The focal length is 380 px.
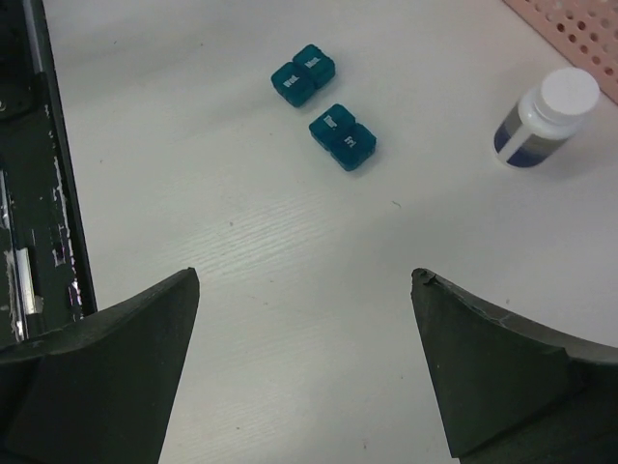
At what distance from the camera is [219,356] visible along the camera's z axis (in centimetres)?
34.0

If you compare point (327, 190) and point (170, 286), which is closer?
point (170, 286)

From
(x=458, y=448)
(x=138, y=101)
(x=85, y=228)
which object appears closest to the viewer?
(x=458, y=448)

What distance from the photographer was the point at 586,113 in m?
0.265

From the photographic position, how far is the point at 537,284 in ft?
1.052

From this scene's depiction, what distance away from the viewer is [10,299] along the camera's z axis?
1.226 feet

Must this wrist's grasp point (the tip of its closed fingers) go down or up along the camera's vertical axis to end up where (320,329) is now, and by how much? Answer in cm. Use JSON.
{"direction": "down", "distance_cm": 6.8}

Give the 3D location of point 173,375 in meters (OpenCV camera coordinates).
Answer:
(-0.045, 0.047, 0.124)

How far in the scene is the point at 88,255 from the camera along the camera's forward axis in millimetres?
379

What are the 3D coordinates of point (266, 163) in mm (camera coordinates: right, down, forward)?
(-43, -69, 378)

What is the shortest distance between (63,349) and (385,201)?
31.0 centimetres

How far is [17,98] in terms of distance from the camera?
42.4 centimetres

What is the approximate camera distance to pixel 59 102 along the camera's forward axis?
16.91 inches

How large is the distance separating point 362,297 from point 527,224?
161 millimetres

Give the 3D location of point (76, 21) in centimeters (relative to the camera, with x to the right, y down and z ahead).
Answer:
(-28.1, -25.6, 45.2)

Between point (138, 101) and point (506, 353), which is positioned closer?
point (506, 353)

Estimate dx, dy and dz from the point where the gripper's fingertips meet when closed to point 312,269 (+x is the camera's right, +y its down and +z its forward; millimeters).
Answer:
(5, 16, 198)

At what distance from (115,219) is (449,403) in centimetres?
37.0

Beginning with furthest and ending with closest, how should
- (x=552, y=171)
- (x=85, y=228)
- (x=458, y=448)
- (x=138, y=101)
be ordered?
(x=138, y=101) > (x=85, y=228) > (x=552, y=171) > (x=458, y=448)

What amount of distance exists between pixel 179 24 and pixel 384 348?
0.417 meters

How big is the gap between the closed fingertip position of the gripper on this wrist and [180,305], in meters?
0.048

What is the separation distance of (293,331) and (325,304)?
1.49 inches

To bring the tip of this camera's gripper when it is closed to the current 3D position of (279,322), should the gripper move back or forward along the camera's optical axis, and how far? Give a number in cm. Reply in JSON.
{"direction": "forward", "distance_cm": 19.1}

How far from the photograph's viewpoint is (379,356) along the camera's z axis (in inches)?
12.71

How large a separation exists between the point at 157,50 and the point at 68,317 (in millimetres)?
304

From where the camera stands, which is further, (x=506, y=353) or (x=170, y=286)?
(x=170, y=286)

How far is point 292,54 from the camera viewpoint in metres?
0.404
